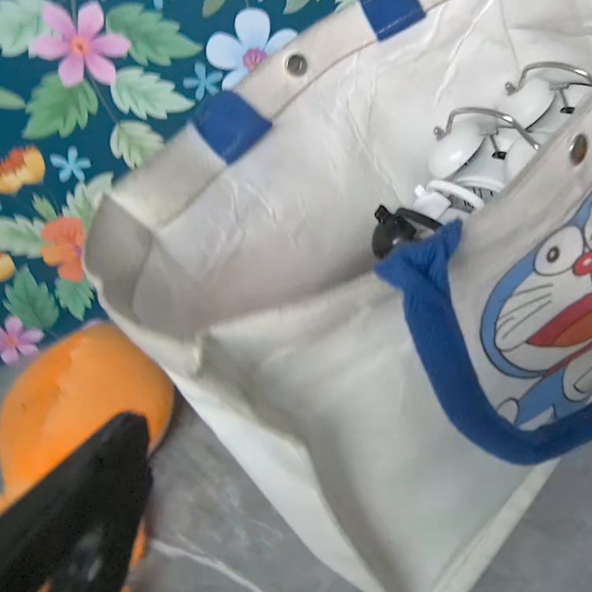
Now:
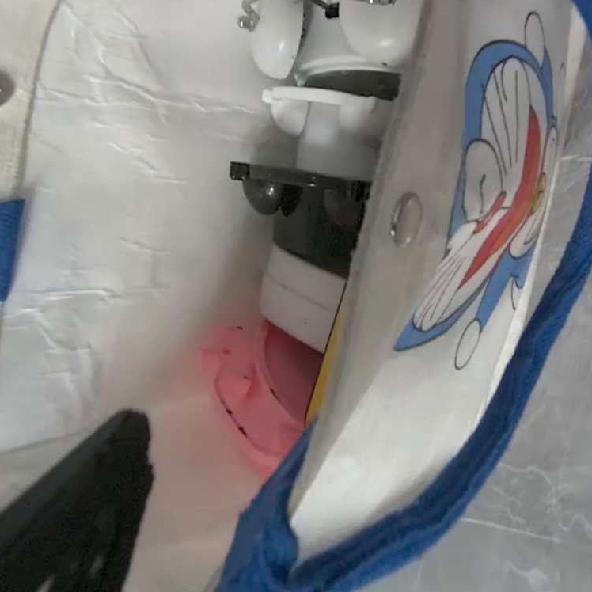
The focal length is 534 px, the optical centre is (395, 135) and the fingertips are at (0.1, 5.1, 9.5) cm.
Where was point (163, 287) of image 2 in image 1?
[296, 244]
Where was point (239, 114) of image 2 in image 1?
[392, 191]
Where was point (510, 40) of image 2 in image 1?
out of view
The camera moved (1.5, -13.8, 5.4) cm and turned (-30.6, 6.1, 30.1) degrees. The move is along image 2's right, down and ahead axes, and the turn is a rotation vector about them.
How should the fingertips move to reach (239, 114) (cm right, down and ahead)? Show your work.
Same point in image 1: (392, 191)
Lens distortion: small
Corrected for the turn = (392, 191) rotated by (30.6, -6.1, -30.1) degrees = (285, -86)
Parallax in y = -86 − 114 = -200 px
Pixels from centre = -86 − 135 = -221 px
Depth = (focal length × move down − pixels from centre × move ahead) / parallax = (534 × (-13.8) − (-221) × 5.4) / (-200) = (-7369.2 − (-1193.4)) / (-200) = -6175.8 / (-200) = 30.9 cm
Right of the camera = (x − centre x) × depth / focal length = (239 − 395) × 30.9 / 534 = -9.0 cm
Down from the camera = (y − centre y) × depth / focal length = (114 − 135) × 30.9 / 534 = -1.2 cm
From the fingertips = (right, down, depth) − fingertips = (-9.0, -1.2, 30.9) − (0.1, 5.1, 9.5) = (-9.1, -6.3, 21.4) cm
Is that point where the fingertips would close? no
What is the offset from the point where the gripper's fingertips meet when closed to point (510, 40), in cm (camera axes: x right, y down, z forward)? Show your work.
Same point in image 1: out of view, so can't triangulate
Depth ≈ 17.7 cm
Right of the camera ≈ 3.8 cm
Down from the camera ≈ -2.9 cm
From the fingertips = (right, down, depth) − fingertips = (3.8, -2.9, 17.7) − (0.1, 5.1, 9.5) = (3.7, -8.0, 8.2) cm
Is that point where the fingertips would close? no
